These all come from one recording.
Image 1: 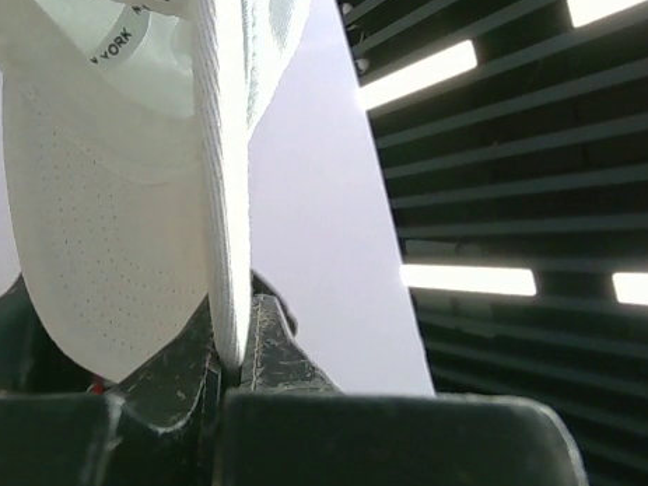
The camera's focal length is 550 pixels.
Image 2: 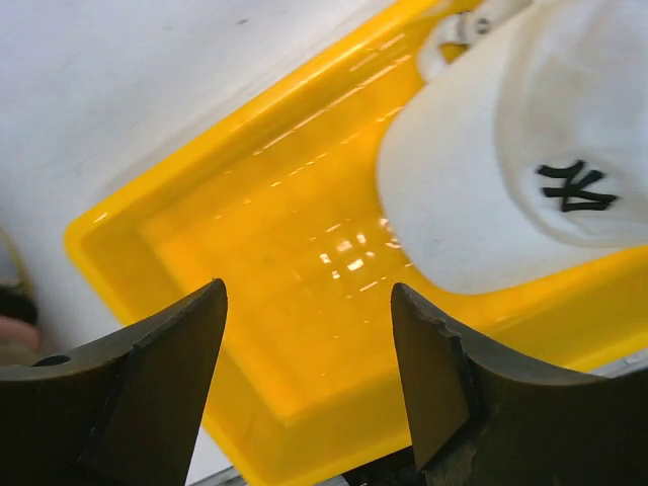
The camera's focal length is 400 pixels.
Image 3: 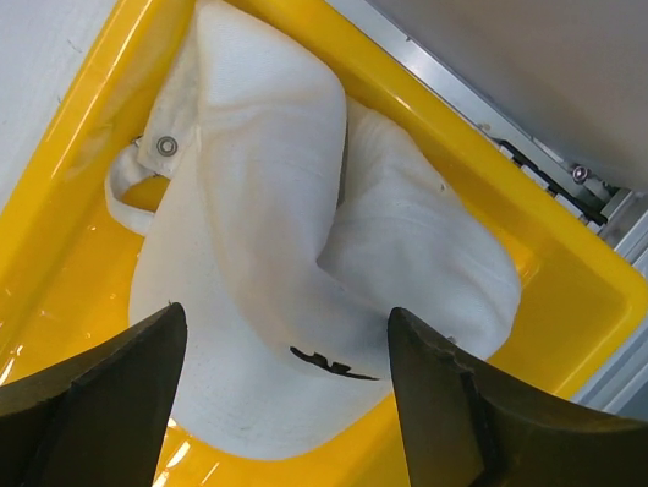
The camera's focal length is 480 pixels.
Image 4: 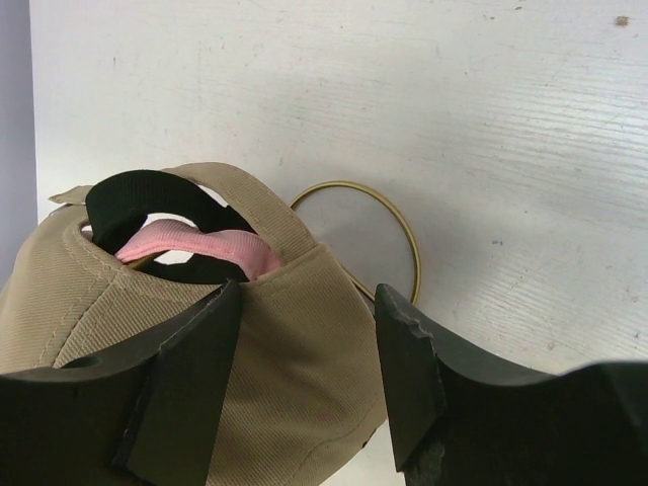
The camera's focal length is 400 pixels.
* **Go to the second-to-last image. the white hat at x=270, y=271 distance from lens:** 15 centimeters.
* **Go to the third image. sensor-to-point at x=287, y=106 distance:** 16 centimeters.
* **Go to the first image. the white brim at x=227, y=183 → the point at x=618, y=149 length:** 192 centimeters.
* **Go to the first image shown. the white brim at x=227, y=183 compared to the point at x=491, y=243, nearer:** The white brim at x=227, y=183.
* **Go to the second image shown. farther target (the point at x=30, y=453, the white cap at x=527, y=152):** The white cap at x=527, y=152.
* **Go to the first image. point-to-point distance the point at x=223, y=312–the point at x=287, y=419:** 7 centimeters.
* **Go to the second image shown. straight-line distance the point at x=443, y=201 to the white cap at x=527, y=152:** 6 centimeters.
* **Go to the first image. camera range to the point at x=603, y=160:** 182 centimeters.
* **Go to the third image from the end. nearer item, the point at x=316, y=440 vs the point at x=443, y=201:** The point at x=443, y=201.
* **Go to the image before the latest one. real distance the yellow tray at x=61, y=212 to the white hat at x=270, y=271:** 10 centimeters.
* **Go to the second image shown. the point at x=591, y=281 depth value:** 29 centimeters.
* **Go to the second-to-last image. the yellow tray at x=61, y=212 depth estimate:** 19 centimeters.
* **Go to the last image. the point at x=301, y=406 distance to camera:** 15 centimeters.
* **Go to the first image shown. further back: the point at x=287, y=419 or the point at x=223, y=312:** The point at x=223, y=312.
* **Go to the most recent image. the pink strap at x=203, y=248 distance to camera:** 14 centimeters.
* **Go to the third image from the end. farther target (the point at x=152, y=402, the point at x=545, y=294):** The point at x=545, y=294.
